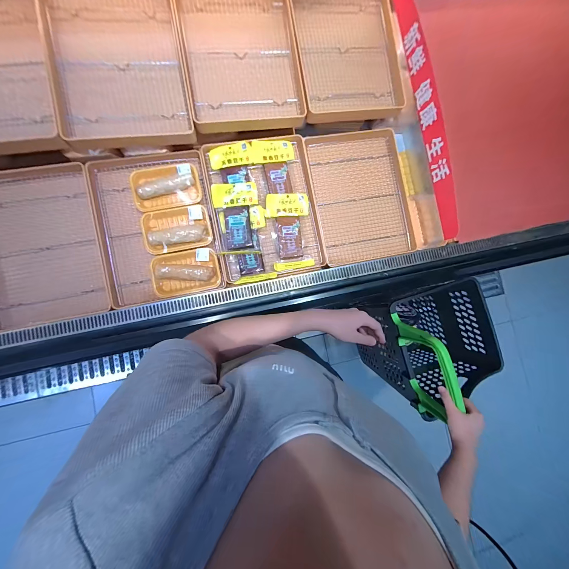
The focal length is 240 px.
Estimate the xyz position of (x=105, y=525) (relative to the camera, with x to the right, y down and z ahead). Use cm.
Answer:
(-8.7, 11.6, 11.7)

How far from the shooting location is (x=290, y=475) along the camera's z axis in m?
0.173

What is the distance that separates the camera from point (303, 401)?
0.775 feet

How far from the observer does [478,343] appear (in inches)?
39.32

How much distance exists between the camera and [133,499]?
0.126 metres

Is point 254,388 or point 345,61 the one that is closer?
point 254,388

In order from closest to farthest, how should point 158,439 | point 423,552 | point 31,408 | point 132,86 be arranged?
point 158,439 < point 423,552 < point 132,86 < point 31,408

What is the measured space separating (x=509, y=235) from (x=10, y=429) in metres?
2.396

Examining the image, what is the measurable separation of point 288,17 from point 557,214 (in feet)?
4.200

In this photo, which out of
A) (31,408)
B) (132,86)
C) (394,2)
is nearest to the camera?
(132,86)

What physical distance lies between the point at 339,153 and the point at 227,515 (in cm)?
87.0

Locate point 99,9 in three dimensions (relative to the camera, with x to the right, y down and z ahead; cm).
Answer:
(-46.3, -68.6, 60.6)

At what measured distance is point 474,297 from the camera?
0.981 m

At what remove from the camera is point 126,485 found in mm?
128

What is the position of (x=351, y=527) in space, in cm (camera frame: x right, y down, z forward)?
(4.3, 15.8, 15.8)

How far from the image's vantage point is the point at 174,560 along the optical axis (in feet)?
0.390

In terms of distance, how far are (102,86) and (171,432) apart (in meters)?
0.827

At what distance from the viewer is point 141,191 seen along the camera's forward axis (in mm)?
632

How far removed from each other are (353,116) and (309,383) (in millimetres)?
809

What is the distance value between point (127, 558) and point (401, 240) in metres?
0.848

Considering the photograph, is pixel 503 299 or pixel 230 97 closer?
pixel 230 97

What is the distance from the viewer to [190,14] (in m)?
0.630

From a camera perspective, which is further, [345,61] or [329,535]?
[345,61]
